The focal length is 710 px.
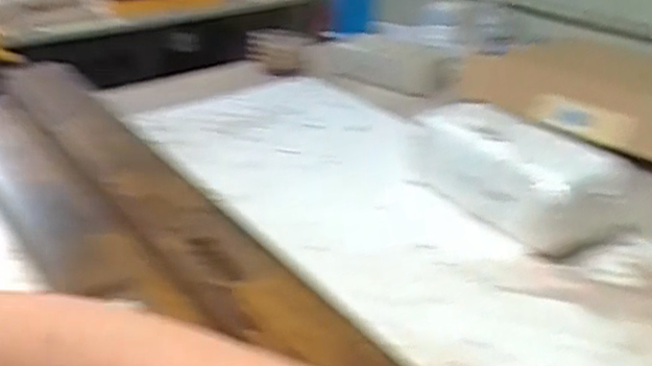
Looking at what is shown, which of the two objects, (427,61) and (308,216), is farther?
(427,61)

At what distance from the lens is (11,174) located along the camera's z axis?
0.948 m

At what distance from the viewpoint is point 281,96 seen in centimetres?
125.3

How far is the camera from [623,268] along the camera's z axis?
2.528 ft

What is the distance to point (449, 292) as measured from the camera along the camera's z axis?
74.6 cm

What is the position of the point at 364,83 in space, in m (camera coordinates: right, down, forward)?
(0.075, -0.193, 1.385)

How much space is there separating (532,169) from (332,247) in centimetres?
24.7

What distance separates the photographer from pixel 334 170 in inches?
40.73

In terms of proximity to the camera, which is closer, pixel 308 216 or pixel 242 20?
pixel 308 216

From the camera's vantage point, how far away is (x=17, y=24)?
1851 millimetres

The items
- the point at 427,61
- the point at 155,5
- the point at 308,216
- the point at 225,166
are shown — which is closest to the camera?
the point at 308,216

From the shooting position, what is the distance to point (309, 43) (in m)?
1.512

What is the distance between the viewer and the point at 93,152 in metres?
0.894

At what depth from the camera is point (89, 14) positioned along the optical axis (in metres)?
1.990

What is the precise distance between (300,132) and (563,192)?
1.676 feet

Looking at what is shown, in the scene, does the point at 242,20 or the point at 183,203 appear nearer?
the point at 183,203

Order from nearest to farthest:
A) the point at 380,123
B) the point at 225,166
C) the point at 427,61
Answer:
1. the point at 225,166
2. the point at 380,123
3. the point at 427,61

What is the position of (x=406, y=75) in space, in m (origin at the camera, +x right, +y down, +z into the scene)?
(0.158, -0.211, 1.394)

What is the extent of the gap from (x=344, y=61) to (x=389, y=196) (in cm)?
49.8

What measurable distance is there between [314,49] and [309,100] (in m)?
0.254

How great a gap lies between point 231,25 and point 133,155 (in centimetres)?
137.6

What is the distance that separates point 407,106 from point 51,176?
2.027ft

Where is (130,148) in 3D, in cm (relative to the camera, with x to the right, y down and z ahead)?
(-24.4, -4.3, 89.5)
